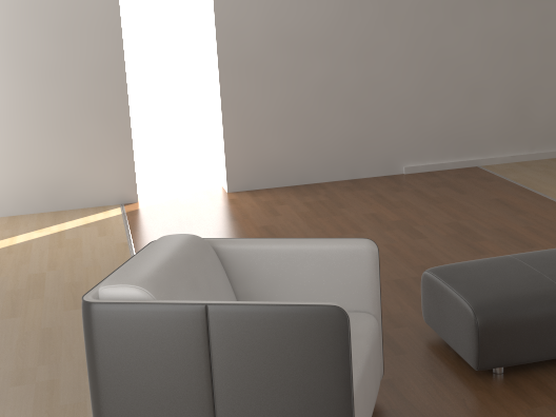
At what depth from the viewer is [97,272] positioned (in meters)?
5.68

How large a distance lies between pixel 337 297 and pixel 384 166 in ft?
13.8

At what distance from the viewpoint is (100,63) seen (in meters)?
7.11

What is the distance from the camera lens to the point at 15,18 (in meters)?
6.92

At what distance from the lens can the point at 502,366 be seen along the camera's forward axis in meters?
3.81

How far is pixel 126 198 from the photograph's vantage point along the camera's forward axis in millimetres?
7384

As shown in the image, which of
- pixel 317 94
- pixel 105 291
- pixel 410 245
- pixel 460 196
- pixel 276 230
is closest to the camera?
pixel 105 291

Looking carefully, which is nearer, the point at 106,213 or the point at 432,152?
the point at 106,213

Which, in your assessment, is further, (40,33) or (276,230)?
(40,33)

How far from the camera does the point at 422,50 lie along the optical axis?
7.61 metres

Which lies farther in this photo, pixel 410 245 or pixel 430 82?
pixel 430 82

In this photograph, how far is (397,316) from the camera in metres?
4.62

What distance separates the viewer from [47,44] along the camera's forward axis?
700cm

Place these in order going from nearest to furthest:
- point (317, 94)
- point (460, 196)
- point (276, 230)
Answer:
point (276, 230) → point (460, 196) → point (317, 94)

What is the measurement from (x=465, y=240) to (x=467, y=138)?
7.39 ft

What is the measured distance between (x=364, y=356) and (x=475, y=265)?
1124 millimetres

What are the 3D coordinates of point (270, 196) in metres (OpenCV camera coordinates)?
(-0.06, -0.10, 7.32)

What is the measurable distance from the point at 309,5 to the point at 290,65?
50 centimetres

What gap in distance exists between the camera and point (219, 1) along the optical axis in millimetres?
7182

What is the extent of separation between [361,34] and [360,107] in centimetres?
60

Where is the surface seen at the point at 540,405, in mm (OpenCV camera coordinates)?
(1017, 764, 3588)

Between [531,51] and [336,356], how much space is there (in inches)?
218

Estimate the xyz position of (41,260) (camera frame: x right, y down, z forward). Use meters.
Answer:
(-1.48, 0.32, 6.01)
